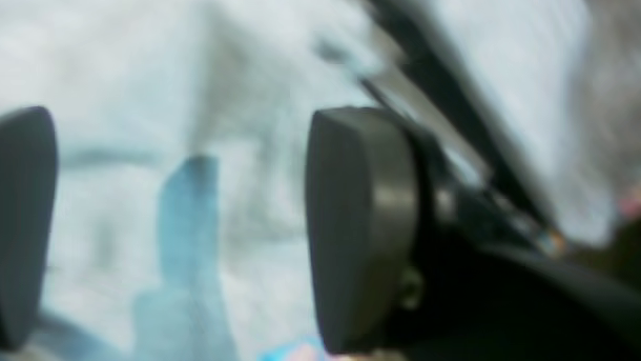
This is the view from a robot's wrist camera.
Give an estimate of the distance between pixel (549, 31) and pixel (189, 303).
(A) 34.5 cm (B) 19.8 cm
(B) 19.8 cm
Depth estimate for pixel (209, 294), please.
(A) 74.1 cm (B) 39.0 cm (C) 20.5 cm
(C) 20.5 cm
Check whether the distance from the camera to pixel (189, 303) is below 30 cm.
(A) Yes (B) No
(A) Yes
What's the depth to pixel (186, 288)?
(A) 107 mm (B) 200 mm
(B) 200 mm
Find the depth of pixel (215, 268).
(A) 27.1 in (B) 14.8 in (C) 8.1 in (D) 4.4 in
(C) 8.1 in
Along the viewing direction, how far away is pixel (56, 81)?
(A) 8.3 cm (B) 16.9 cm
(B) 16.9 cm
